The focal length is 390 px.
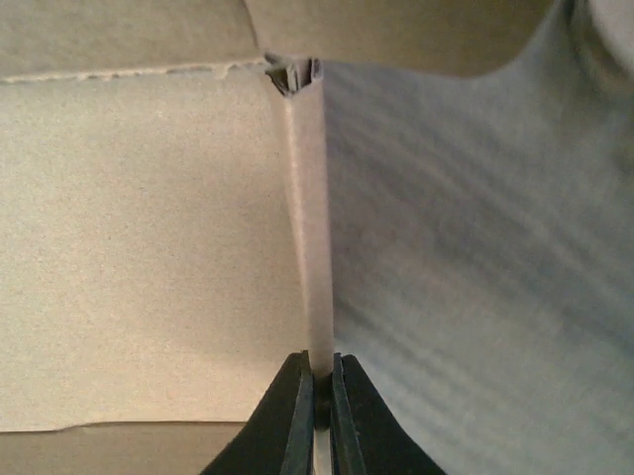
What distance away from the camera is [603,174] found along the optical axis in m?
0.193

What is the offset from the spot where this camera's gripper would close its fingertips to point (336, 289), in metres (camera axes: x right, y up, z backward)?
(0.009, 0.008, -0.098)

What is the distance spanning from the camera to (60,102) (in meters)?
0.132

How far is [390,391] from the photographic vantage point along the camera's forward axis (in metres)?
0.192

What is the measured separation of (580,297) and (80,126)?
232mm

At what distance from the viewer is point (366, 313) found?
19.4cm

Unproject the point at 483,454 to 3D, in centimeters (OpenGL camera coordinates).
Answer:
(8.4, -10.8, -19.0)

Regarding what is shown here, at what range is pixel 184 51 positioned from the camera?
0.131 meters

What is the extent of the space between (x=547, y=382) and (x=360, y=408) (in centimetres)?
16.9

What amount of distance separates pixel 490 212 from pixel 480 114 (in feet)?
0.165

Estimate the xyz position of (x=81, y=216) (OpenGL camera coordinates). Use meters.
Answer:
(-0.084, 0.008, -0.137)

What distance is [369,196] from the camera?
196 mm

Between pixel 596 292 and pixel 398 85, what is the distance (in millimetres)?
144

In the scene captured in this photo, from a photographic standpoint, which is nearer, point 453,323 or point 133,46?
point 133,46

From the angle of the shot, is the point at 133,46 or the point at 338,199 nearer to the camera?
the point at 133,46

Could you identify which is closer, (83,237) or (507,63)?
(83,237)

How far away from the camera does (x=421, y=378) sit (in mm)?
192

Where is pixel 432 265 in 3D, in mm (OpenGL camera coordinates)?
(59, -14, -194)

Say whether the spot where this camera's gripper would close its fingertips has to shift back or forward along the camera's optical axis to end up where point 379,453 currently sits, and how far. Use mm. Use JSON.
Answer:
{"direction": "back", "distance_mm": 40}

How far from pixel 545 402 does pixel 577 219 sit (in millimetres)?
93

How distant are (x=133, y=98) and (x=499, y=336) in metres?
0.192

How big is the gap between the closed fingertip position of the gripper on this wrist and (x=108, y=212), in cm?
9.6

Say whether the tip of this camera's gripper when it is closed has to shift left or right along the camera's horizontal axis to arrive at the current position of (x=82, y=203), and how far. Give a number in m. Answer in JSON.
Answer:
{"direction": "left", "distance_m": 0.084}

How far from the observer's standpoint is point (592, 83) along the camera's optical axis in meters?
0.195

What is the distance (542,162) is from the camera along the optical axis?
0.194 metres
